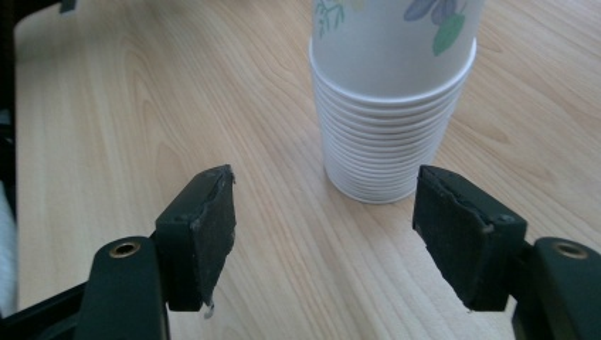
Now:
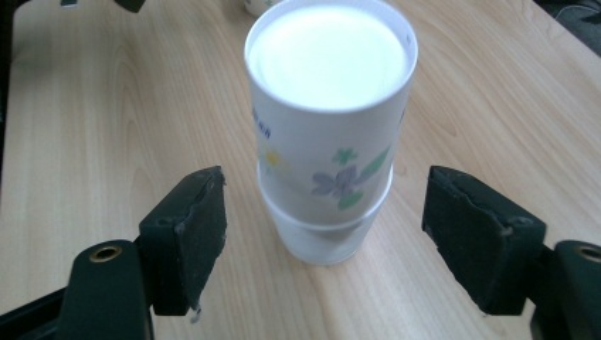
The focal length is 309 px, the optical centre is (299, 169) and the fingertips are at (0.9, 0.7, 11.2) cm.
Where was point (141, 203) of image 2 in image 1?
[168, 176]
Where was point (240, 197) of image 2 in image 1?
[277, 151]
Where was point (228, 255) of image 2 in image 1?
[276, 211]
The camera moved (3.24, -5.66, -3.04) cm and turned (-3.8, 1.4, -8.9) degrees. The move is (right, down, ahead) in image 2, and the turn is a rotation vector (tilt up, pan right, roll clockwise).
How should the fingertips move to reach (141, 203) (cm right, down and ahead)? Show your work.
In image 1: (168, 176)
Lens distortion: small
With the camera's turn undone = (168, 176) rotated by (3.8, -1.4, 8.9) degrees = (161, 134)
Disparity in y = 134 − 203 = -69 px
Pixels from centre = 134 − 169 = -35 px
Depth = (focal length × move down − pixels from centre × move ahead) ÷ disparity = (309 × (-5.66) − (-35) × (-3.04)) ÷ (-69) = (-1748.94 − 106.4) ÷ (-69) = -1855.34 ÷ (-69) = 26.9 cm
Right of the camera ≈ -13.9 cm
Down from the camera ≈ 3.0 cm
Offset = (right, down, depth) − fingertips = (-13.9, 3.0, 26.9) − (0.9, 0.7, 11.2) = (-14.8, 2.3, 15.7) cm
Between the fingers? no
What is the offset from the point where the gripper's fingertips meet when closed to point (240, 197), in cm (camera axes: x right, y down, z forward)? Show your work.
In image 1: (277, 151)
Lens distortion: small
With the camera's turn undone = (277, 151) rotated by (3.8, -1.4, 8.9) degrees = (274, 127)
Disparity in y = 127 − 197 = -70 px
Pixels from centre = 127 − 169 = -42 px
Depth = (focal length × move down − pixels from centre × move ahead) ÷ disparity = (309 × (-5.66) − (-42) × (-3.04)) ÷ (-70) = (-1748.94 − 127.68) ÷ (-70) = -1876.62 ÷ (-70) = 26.8 cm
Right of the camera = (x − centre x) × depth ÷ focal length = (240 − 299) × 26.8 ÷ 309 = -5.1 cm
Down from the camera = (y − centre y) × depth ÷ focal length = (197 − 169) × 26.8 ÷ 309 = 2.4 cm
Offset = (right, down, depth) − fingertips = (-5.1, 2.4, 26.8) − (0.9, 0.7, 11.2) = (-6.0, 1.7, 15.6) cm
Between the fingers? no
